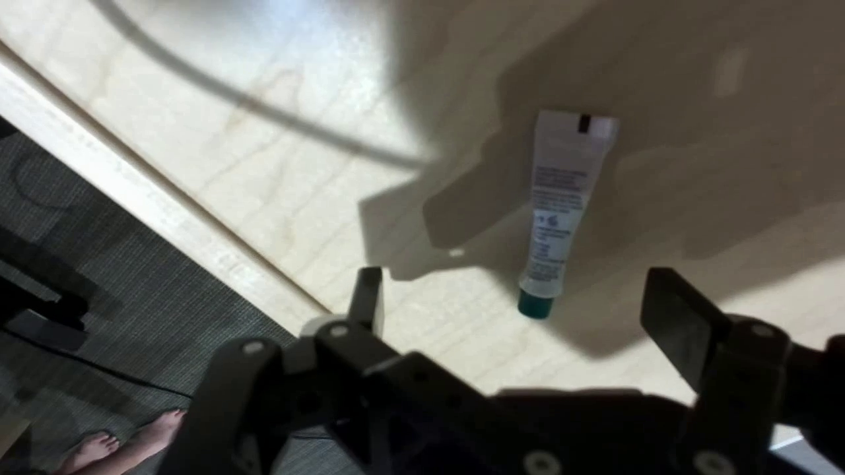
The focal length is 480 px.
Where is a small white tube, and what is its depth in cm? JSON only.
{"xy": [573, 136], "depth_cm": 15.0}
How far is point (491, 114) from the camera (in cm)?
14.9
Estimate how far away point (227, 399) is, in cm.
9.1
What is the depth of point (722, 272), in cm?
17.7
